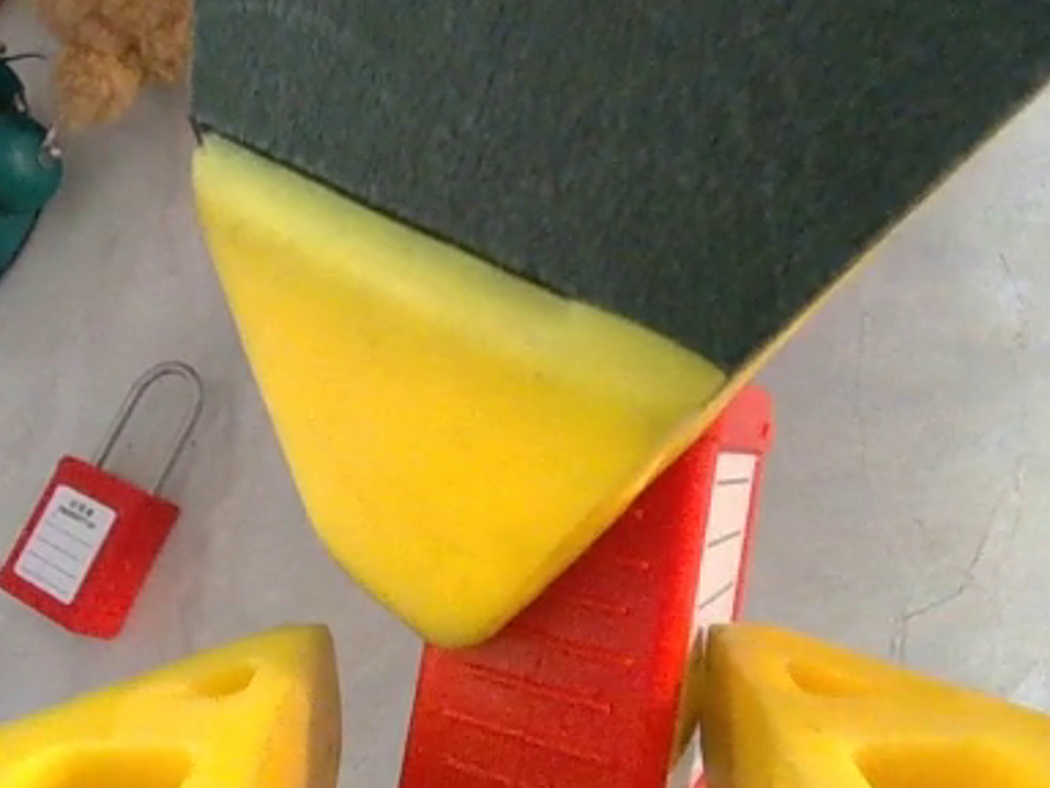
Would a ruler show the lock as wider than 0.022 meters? yes
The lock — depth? 0.33 meters
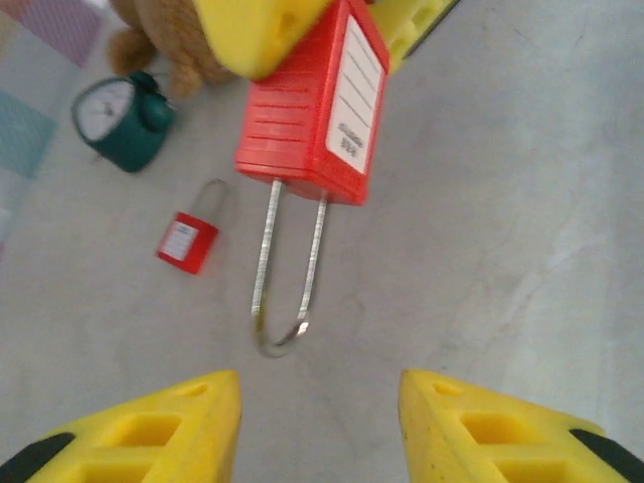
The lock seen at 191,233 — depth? 0.34 meters
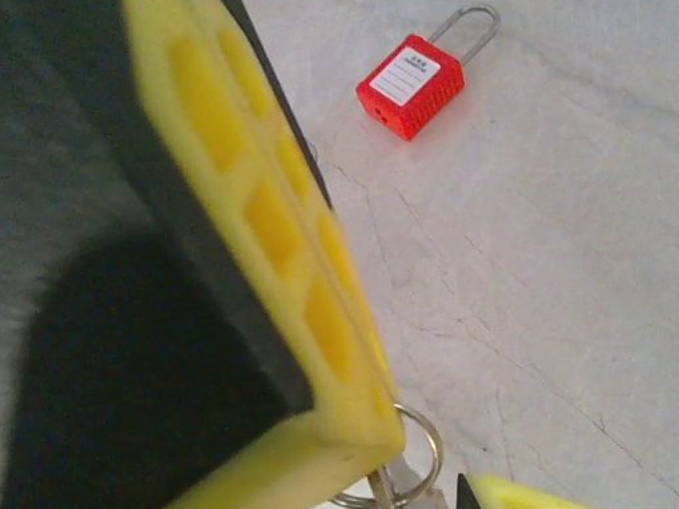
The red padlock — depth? 0.27 meters
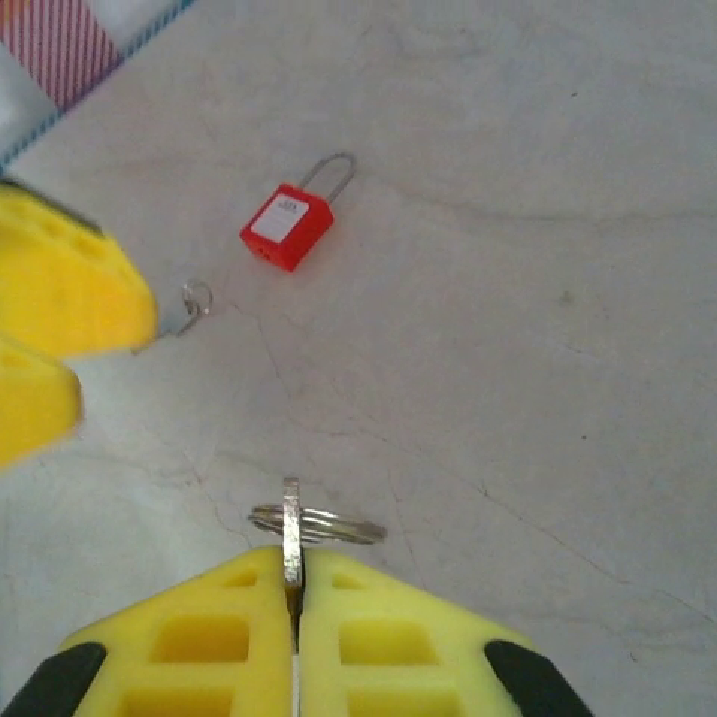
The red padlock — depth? 0.35 meters
